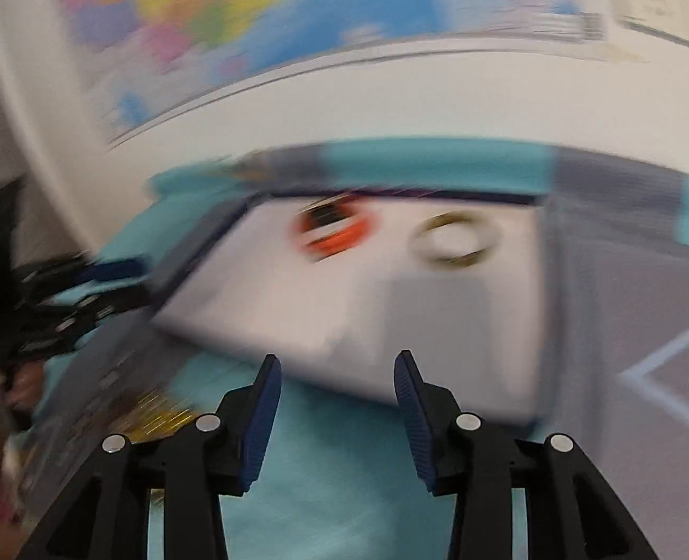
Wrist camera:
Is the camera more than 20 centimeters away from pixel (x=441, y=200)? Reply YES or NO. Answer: YES
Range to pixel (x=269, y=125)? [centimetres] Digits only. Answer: 40.1
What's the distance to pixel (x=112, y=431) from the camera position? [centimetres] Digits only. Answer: 19.0
